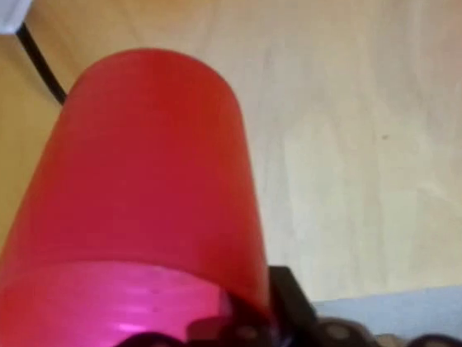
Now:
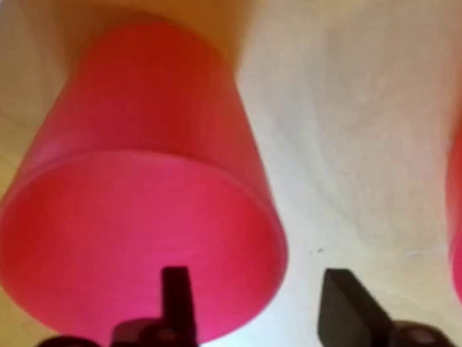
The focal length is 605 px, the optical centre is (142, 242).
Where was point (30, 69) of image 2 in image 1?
out of view
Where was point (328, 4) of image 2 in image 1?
out of view
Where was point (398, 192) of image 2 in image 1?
out of view
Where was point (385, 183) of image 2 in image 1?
out of view
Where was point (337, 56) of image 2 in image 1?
out of view
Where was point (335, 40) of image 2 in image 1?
out of view
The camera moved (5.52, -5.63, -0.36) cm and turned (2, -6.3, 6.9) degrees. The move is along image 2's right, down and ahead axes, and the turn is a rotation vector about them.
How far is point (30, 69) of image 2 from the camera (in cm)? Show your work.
Match in image 1: out of view, so can't triangulate
Depth ≈ 21.2 cm
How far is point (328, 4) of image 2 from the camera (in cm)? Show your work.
Match in image 1: out of view, so can't triangulate
Depth ≈ 19.0 cm
